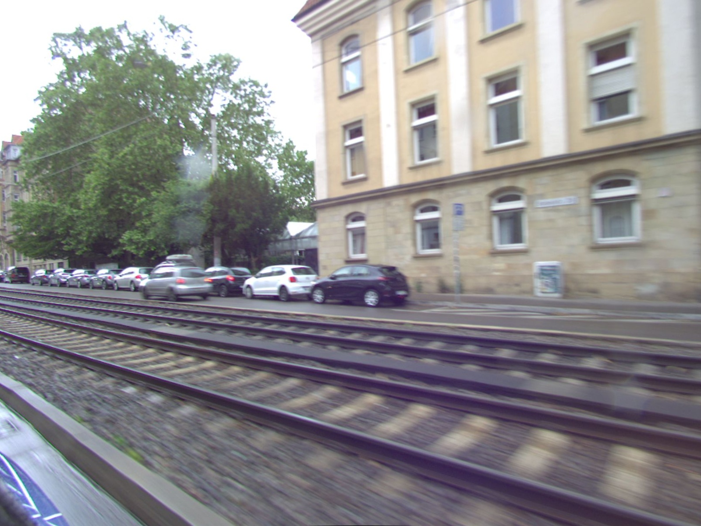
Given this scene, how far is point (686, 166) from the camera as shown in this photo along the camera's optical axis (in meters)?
12.3

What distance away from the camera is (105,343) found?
9936 millimetres

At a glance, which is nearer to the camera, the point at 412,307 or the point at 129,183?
the point at 412,307

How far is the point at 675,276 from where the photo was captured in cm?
1250

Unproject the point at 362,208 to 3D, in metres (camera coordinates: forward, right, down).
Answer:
(20.66, 0.60, -2.49)

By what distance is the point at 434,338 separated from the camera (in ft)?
29.0

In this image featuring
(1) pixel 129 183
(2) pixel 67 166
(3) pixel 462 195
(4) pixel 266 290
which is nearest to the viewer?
(3) pixel 462 195

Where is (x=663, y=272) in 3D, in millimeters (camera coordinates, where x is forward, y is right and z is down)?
(12763, 9331, 279)

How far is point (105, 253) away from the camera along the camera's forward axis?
44.5m

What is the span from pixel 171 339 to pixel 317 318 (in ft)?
14.9

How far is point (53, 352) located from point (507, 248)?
1420 cm

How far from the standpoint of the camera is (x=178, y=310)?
631 inches

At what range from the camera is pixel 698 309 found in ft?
38.5

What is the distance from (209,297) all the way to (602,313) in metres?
14.0

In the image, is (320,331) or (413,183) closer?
(320,331)

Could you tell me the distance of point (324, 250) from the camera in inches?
887

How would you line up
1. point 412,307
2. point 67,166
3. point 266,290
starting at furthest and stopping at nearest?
point 67,166 > point 266,290 > point 412,307

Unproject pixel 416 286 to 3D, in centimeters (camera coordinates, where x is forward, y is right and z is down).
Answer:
(1858, 282, 96)

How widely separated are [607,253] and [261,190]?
19812 millimetres

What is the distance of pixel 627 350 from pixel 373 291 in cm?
857

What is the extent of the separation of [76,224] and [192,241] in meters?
18.2

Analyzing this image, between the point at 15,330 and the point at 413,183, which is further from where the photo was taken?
the point at 413,183

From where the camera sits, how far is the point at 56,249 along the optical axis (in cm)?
4166
